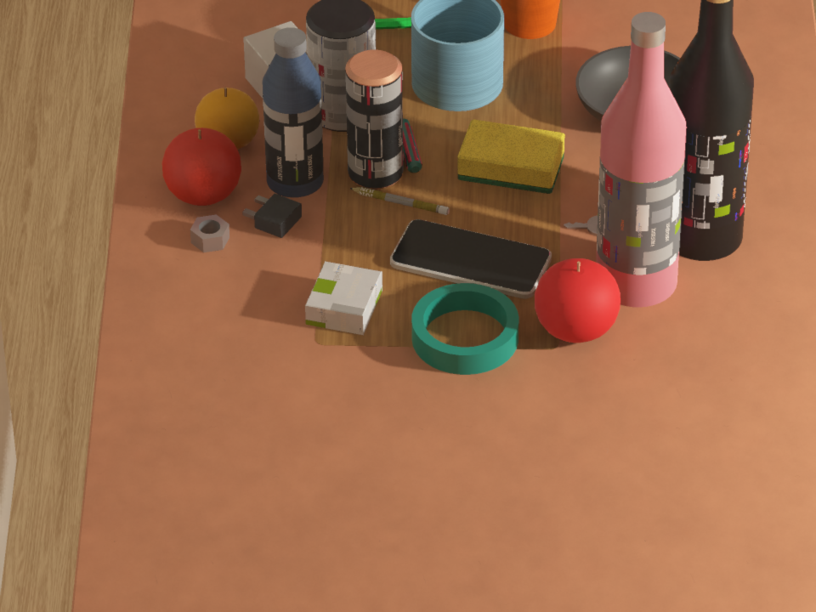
How far is it from the nut near (210, 233) over to the pen near (402, 200) in cm? 19 centimetres.
what depth is the pen near (402, 200) at
Give it in cm. 341 centimetres.
If I'm looking through this camera, how far away is the nut near (210, 233) in cm? 339 centimetres.
So how far away from us is the plug near (275, 214) in this picture in cm? 338 centimetres.
Judging from the image, how far is the bottle near (642, 174) from the point at (601, 552) in cm? 35 centimetres.
